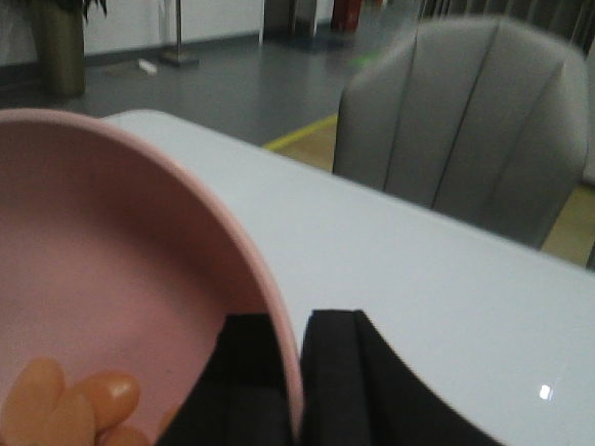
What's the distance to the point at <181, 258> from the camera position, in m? Estimated at 0.15 m.
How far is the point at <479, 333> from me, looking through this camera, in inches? Estimated at 18 in.
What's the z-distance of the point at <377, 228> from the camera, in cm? I'd estimate 61 cm.
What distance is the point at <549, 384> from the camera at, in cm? That's 42 cm.
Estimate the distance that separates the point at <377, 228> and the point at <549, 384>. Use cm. Straight line: 25 cm.
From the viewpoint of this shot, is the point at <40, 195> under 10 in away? Yes.
